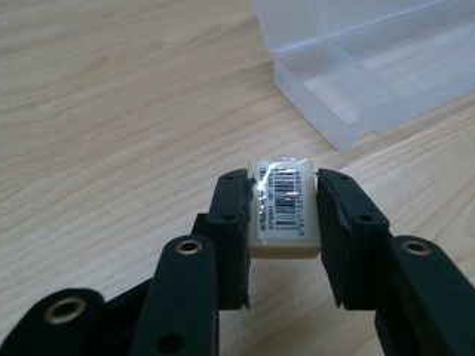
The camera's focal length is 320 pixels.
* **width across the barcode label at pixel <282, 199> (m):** 0.015
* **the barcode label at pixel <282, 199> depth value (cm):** 10.3
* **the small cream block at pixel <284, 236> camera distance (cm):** 9.4
